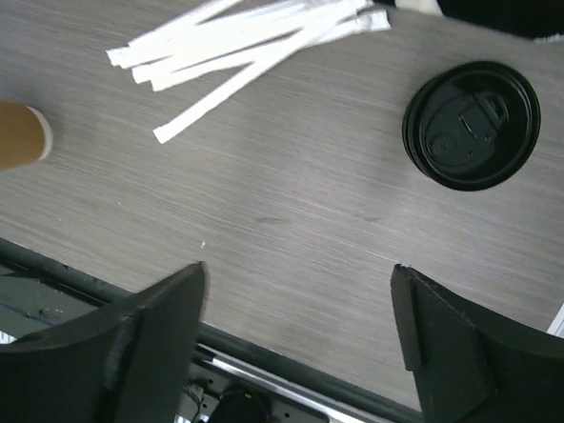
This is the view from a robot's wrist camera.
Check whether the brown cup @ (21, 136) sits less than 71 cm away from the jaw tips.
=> Yes
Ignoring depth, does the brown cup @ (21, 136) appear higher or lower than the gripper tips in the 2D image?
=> Higher
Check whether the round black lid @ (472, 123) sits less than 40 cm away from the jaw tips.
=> Yes
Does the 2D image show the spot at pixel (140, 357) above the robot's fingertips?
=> No
